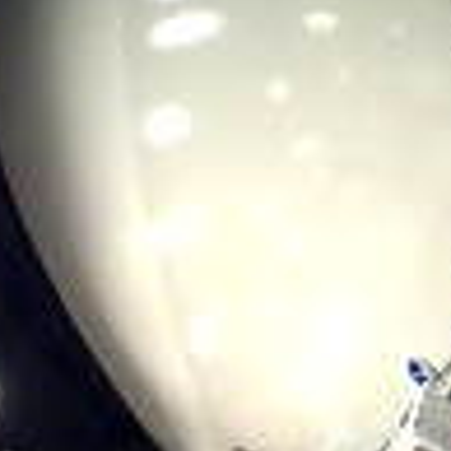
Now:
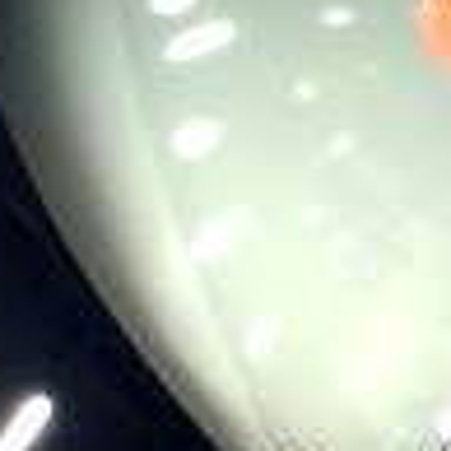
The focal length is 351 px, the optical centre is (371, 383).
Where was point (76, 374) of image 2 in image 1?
[18, 355]
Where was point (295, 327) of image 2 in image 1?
[251, 324]
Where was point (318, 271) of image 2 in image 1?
[280, 274]
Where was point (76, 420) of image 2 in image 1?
[16, 404]
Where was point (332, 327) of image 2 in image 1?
[288, 327]
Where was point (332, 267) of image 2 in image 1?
[294, 271]
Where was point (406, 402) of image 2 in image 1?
[352, 402]
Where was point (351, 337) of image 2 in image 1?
[305, 337]
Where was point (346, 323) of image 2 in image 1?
[302, 324]
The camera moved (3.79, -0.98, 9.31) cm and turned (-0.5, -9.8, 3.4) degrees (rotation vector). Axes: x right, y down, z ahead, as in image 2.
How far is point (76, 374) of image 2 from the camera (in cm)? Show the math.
Match in image 1: (18, 355)
Lens distortion: too large to triangulate
Estimated depth ≈ 306.5 cm
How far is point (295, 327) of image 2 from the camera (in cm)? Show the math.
Match in image 1: (251, 324)
Lens distortion: too large to triangulate
Estimated depth ≈ 139.4 cm
